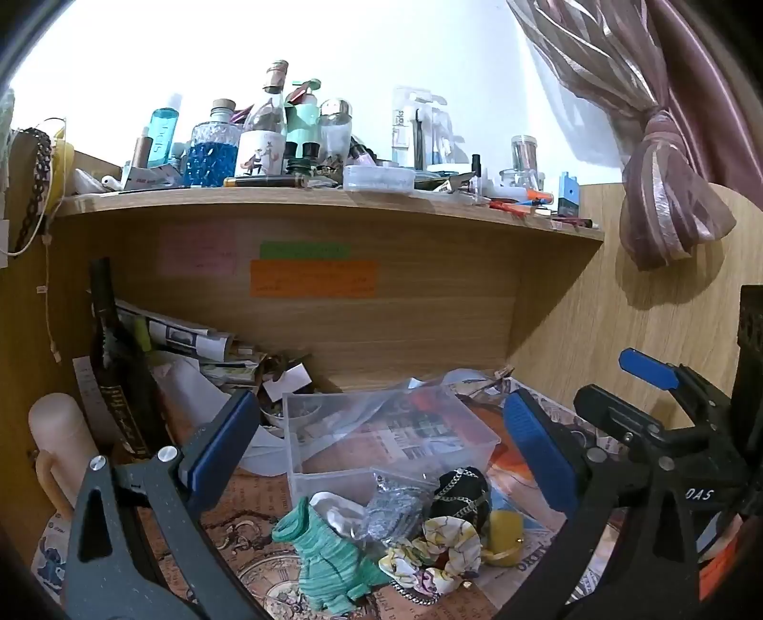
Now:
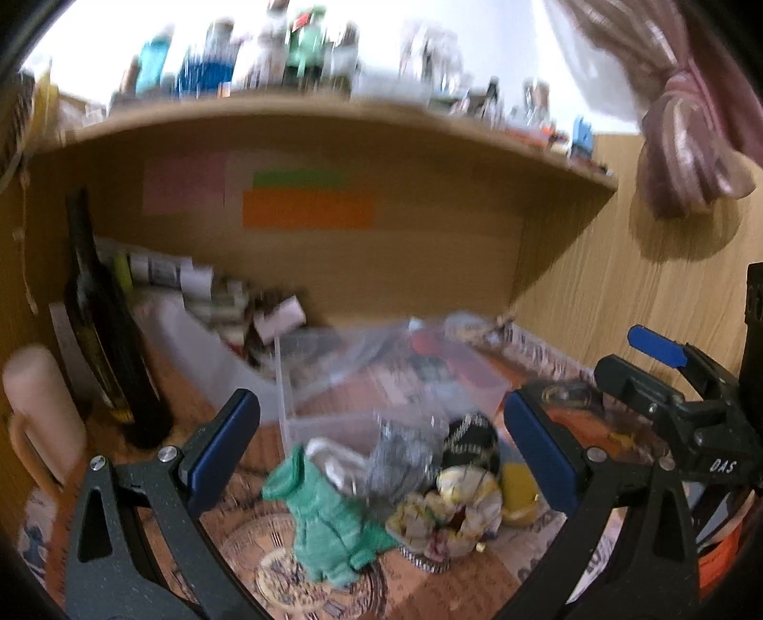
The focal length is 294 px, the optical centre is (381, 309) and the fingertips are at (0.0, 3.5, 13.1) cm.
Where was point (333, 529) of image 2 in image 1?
[333, 567]
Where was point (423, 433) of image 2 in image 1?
[415, 487]
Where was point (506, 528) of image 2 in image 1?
[491, 568]
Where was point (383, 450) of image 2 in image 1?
[379, 501]
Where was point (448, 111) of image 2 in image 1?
[433, 191]
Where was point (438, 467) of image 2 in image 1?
[426, 516]
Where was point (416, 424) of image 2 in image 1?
[410, 479]
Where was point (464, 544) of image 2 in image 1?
[449, 581]
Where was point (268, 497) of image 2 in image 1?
[276, 539]
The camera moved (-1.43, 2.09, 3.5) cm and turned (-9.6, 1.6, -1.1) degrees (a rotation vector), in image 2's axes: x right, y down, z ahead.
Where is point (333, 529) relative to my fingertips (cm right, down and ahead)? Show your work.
Match in image 1: (333, 567)
Lens distortion: too large to triangulate
Depth ~ 16.2 cm
Right of the camera ~ -3.4 cm
Down from the camera ~ 15.5 cm
Offset = (right, down, depth) - fingertips = (-3.4, 15.5, 16.2) - (0.0, 3.5, 13.1) = (-3.4, 12.0, 3.1) cm
Would closing now pinch that exact spot? no
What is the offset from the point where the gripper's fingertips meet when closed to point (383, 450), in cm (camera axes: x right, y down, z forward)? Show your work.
Match in image 1: (379, 501)
Lens distortion: too large to triangulate
Depth ~ 22.9 cm
Right of the camera ~ 0.2 cm
Down from the camera ~ 11.9 cm
Offset = (right, down, depth) - fingertips = (0.2, 11.9, 22.9) - (0.0, 3.5, 13.1) = (0.2, 8.4, 9.8) cm
Would closing now pinch that exact spot? no
